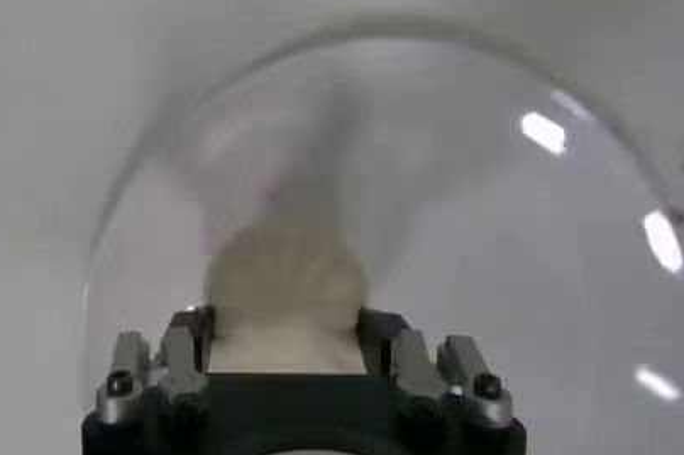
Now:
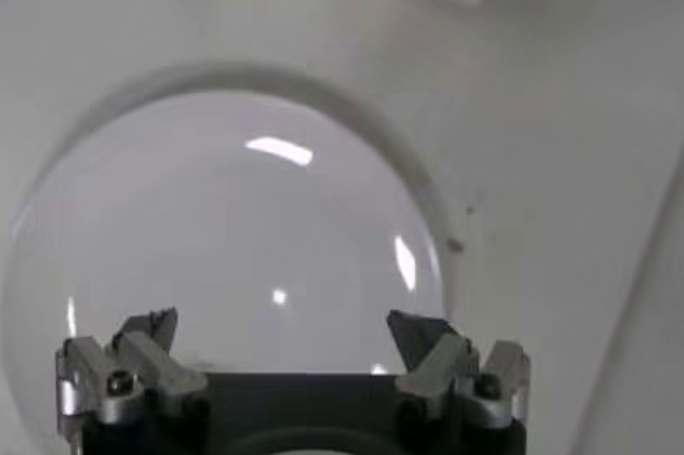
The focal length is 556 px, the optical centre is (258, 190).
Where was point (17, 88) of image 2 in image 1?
[68, 83]
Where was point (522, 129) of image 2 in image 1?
out of view
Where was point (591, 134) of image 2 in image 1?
out of view
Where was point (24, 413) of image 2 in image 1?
out of view
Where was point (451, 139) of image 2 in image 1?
[645, 74]
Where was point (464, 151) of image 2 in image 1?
[666, 87]
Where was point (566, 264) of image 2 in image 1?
out of view
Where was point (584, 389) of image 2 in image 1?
out of view
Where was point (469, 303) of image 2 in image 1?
out of view
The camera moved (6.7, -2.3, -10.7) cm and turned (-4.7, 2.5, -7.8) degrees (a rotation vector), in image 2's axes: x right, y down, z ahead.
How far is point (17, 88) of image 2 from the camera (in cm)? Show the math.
In image 1: (68, 83)
Lens distortion: small
Without the rotation = (68, 83) rotated by (4.7, -2.5, 7.8) degrees = (56, 5)
Disparity in y = 5 − 88 = -83 px
Pixels from centre = 5 − 190 = -185 px
Depth = (focal length × move down − pixels from centre × move ahead) / disparity = (556 × (-2.3) − (-185) × (-10.7)) / (-83) = (-1278.8 − 1979.5) / (-83) = -3258.3 / (-83) = 39.3 cm
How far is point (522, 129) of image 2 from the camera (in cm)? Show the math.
In image 1: out of view, so can't triangulate
Depth by eye ≈ 42.6 cm
